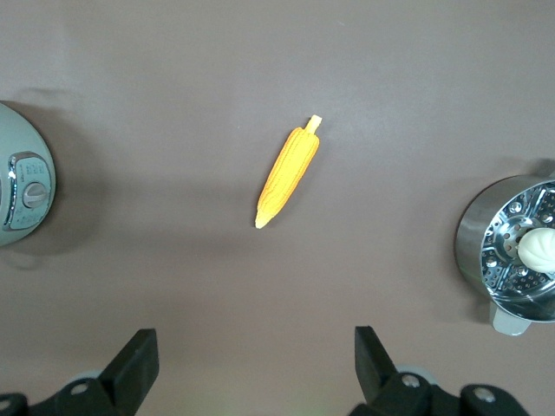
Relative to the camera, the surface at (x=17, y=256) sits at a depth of 61 centimeters.
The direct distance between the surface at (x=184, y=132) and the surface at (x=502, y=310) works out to 61 centimeters.
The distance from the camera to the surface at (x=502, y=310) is 55 centimeters.
